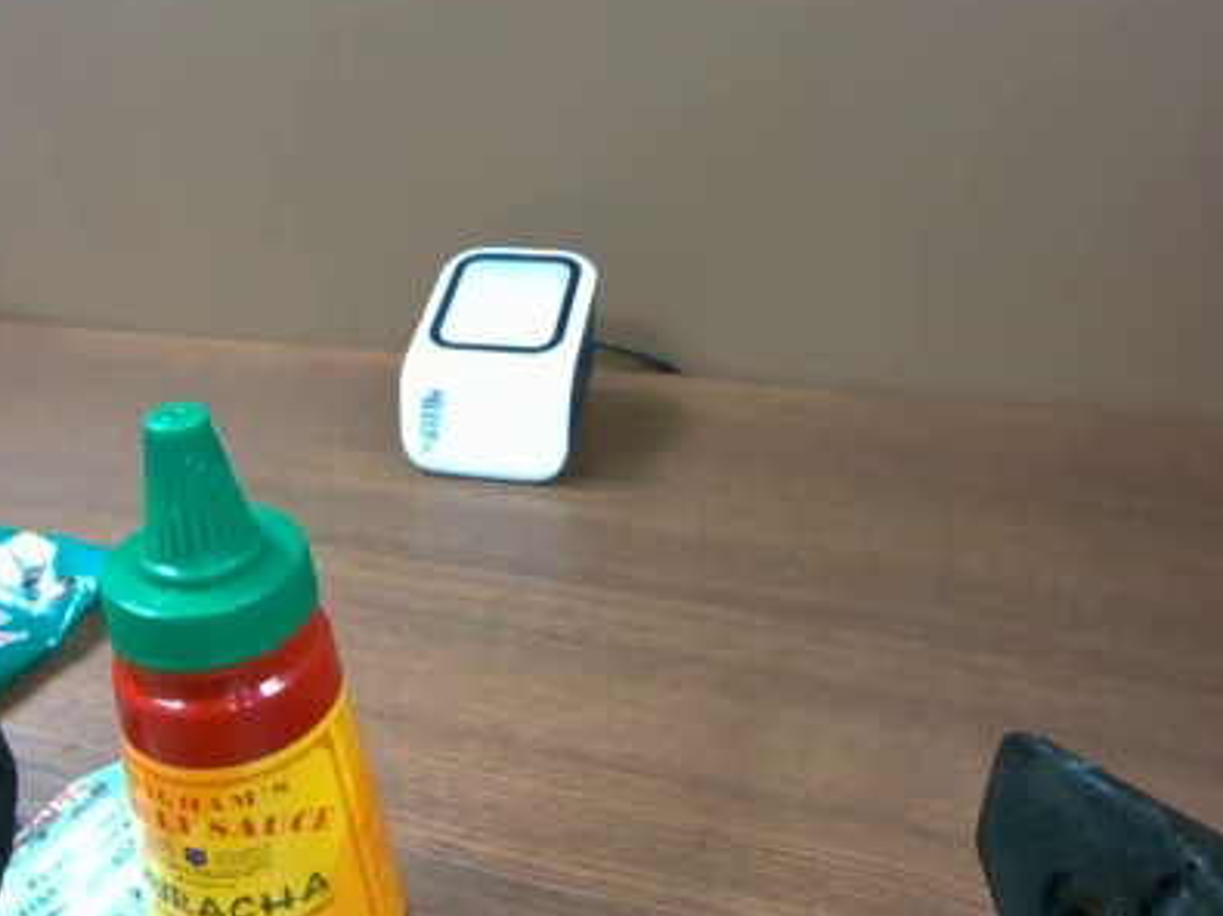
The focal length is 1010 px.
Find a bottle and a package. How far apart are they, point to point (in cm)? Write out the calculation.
Bottle: at (270, 861), depth ≈ 19.7 cm
Package: at (69, 892), depth ≈ 26.1 cm
Difference across the image ≈ 7.7 cm
Depth difference = 26.1 - 19.7 = 6.4 cm
Straight-line distance = √(difference across the image² + depth difference²) = √(7.7² + 6.4²) = 10.0 cm
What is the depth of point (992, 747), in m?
0.346
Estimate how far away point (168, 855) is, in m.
0.198
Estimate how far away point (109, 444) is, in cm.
58.7
